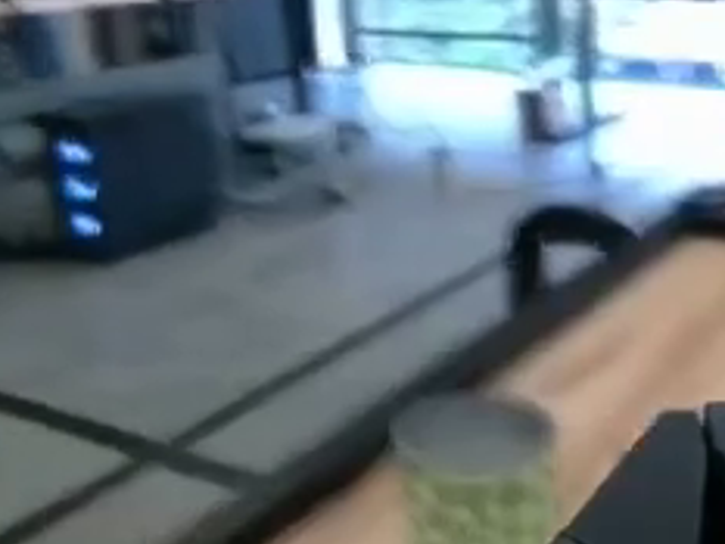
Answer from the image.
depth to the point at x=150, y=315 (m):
2.91
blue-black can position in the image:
not visible
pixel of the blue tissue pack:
not visible
